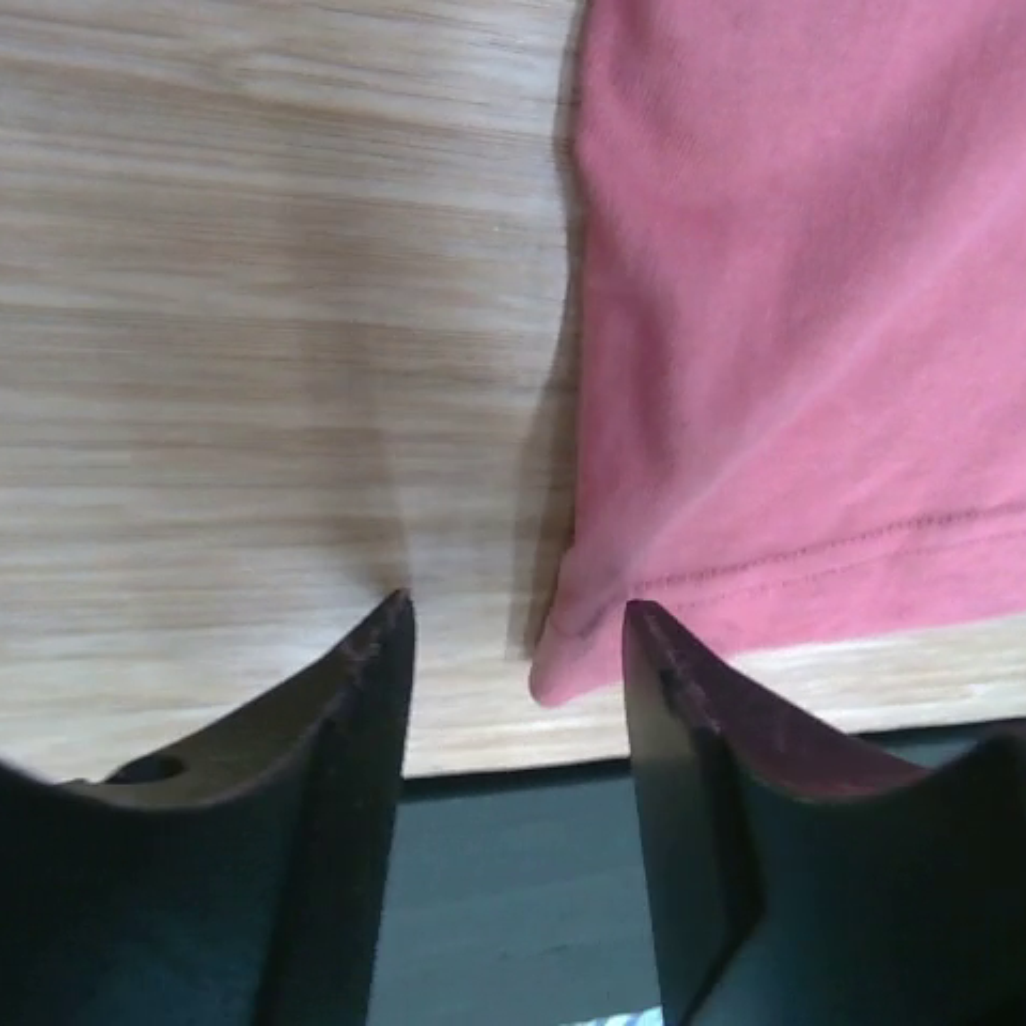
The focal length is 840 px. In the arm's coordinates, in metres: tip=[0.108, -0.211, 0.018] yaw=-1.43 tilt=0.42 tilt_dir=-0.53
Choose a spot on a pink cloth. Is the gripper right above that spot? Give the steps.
Pink cloth: at (905, 261)
Where the gripper would land: (510, 589)
Offset right in the picture ≈ 0.069 m
Offset up in the picture ≈ 0.057 m
Picture right, in the arm's axes = (cos(yaw), sin(yaw)) = (cos(-1.43), sin(-1.43)) = (0.140, -0.990)
Picture up, in the arm's axes = (-sin(yaw), cos(yaw)) = (0.990, 0.140)
Move = offset right × picture right + offset up × picture up = 0.069 × (0.140, -0.990) + 0.057 × (0.990, 0.140) = (0.066, -0.060) m
Target = tip + move = (0.108, -0.211) + (0.066, -0.060) = (0.174, -0.271) m
Length of the move = √(0.066² + (-0.060)²) = 0.089 m
Lined up (within 0.02 m)? 0.089 ≥ 0.02, so no
